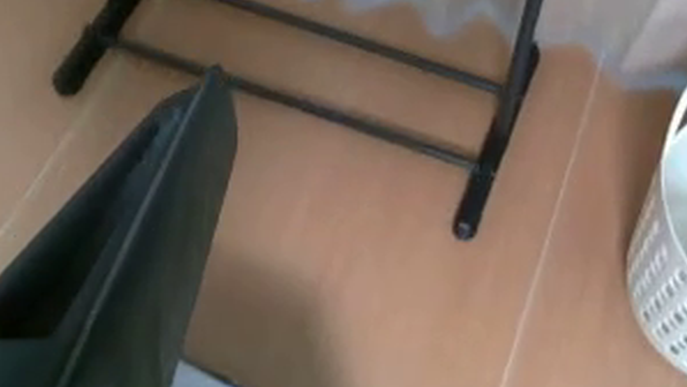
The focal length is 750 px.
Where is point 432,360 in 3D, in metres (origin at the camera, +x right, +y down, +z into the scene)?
(0.139, 0.255, 1.163)

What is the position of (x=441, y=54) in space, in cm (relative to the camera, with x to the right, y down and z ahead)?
(18.6, -26.4, 139.3)

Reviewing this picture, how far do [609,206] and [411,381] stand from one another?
0.448 m

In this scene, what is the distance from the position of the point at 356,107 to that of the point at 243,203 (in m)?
0.262

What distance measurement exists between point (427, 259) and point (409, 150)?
0.200m

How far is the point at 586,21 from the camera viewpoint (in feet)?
4.351

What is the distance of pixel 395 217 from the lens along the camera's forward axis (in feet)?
4.137

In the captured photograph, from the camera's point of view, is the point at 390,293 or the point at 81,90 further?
the point at 81,90

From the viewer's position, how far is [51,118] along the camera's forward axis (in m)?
1.366

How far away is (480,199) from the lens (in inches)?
48.52

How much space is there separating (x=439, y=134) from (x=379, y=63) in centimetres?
18.5

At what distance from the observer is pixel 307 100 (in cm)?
133.6

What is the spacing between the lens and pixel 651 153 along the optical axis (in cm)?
128.4

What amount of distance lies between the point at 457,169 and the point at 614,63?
36.0 cm

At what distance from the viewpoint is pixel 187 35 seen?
1.426m

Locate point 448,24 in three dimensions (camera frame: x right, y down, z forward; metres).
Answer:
(0.199, -0.320, 1.387)

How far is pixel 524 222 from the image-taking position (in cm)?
124.3

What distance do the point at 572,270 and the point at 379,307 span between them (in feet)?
1.055

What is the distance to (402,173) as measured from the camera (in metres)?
1.292
